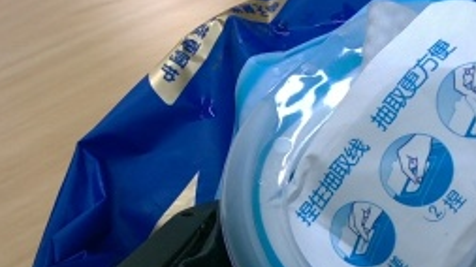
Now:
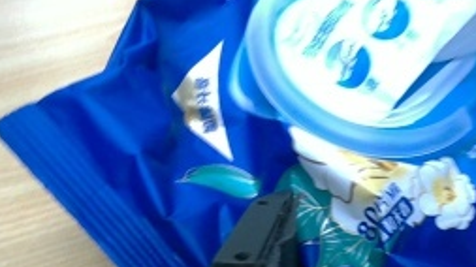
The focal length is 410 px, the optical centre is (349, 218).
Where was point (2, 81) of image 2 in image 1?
out of view
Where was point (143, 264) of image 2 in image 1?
out of view
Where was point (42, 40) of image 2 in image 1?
out of view
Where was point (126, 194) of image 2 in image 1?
out of view
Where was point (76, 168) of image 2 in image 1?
out of view
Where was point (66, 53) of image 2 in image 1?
out of view
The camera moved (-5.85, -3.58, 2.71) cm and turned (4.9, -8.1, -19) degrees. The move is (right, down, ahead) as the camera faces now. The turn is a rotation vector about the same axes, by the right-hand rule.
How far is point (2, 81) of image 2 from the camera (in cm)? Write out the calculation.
In image 1: out of view, so can't triangulate
Depth by eye ≈ 17.1 cm
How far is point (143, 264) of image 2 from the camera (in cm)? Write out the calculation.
In image 1: out of view, so can't triangulate
Depth by eye ≈ 9.6 cm
